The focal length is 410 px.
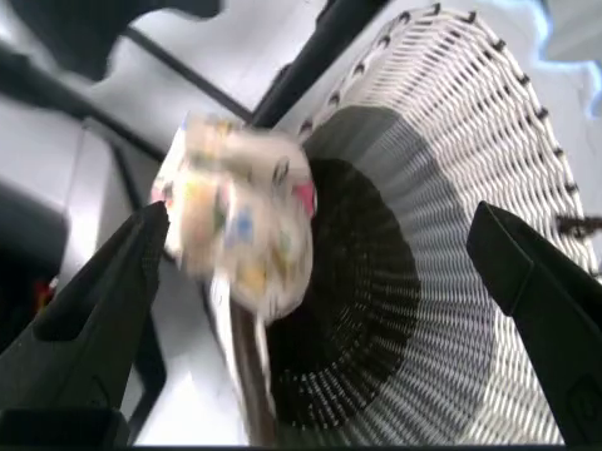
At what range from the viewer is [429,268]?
1.882ft

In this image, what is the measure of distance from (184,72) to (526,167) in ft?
1.78

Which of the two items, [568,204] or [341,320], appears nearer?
[568,204]

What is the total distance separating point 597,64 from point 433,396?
0.85m

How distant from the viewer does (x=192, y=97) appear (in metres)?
0.68

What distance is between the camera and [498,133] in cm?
37.7

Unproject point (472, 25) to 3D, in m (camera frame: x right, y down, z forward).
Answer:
(0.140, -0.164, 0.333)

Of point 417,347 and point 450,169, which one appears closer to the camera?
point 450,169

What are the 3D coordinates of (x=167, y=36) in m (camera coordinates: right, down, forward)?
(-0.224, -0.317, 0.669)

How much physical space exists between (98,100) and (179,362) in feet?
1.47

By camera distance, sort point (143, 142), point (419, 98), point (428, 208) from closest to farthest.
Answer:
point (419, 98) < point (428, 208) < point (143, 142)

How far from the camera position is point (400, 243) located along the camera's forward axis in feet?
2.02

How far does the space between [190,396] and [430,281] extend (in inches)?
17.23

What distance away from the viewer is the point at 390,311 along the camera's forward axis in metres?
0.66

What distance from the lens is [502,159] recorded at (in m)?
0.39

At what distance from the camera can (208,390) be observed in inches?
26.86

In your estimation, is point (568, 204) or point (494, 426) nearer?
point (568, 204)

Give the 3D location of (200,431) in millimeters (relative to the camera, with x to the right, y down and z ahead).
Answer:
(-173, 353, 684)

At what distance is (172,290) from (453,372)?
1.435 feet

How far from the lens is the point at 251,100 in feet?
2.33

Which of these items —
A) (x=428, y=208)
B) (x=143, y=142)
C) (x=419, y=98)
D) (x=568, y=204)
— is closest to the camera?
(x=568, y=204)

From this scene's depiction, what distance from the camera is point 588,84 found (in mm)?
950

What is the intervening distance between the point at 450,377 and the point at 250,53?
1.979 ft
